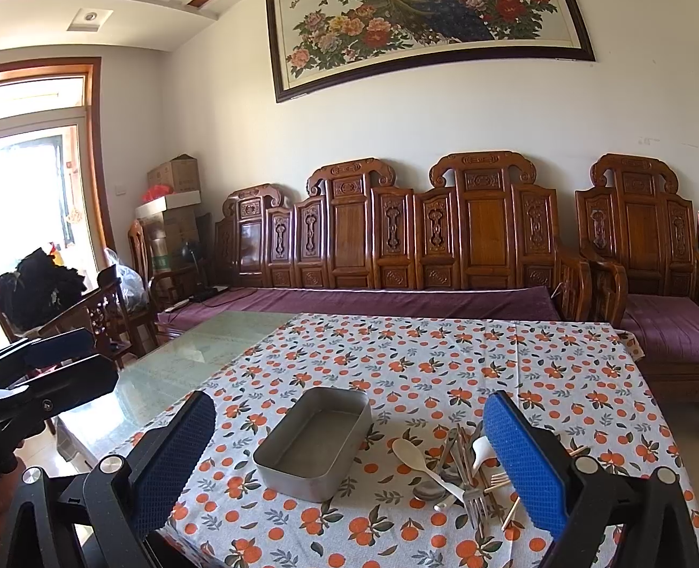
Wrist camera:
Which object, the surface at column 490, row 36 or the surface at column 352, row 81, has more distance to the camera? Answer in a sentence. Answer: Between the surface at column 490, row 36 and the surface at column 352, row 81, the more distant from the lens is the surface at column 352, row 81.
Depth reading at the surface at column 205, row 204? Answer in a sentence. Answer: The estimated depth of the surface at column 205, row 204 from the camera is 2.28 m.
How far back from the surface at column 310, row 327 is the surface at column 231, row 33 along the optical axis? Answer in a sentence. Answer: The additional distance from the camera to the surface at column 231, row 33, beyond the surface at column 310, row 327, is 0.77 m.
